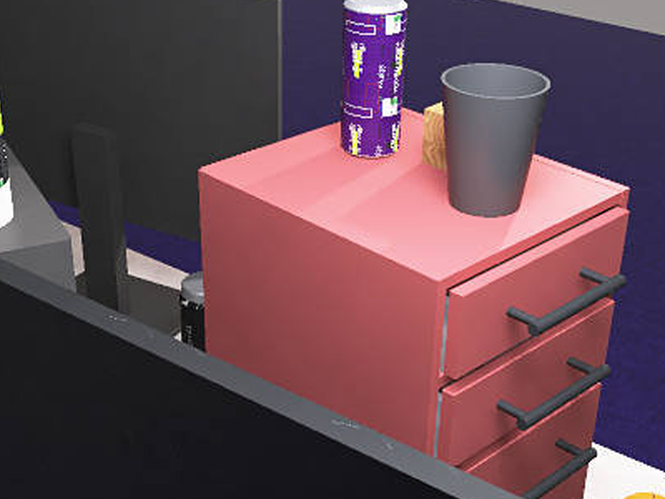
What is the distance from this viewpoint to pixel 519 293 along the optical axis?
0.887 metres

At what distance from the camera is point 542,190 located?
97.2 centimetres

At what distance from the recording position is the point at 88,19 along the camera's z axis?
1.465 meters

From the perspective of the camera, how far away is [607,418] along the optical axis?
110.09 inches

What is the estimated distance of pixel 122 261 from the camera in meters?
1.588

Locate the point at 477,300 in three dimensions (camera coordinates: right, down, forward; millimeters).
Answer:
(107, 37, 848)

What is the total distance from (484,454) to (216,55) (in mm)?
650

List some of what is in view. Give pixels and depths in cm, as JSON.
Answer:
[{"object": "can", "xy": [373, 74], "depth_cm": 98.5}, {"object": "monitor", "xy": [127, 100], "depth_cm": 148.6}]

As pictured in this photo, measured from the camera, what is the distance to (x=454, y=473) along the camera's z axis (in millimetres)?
581

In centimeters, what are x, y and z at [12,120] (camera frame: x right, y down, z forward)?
(-43.5, -17.4, 160.2)

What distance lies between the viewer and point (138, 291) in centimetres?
168.7

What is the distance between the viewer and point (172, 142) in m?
1.476
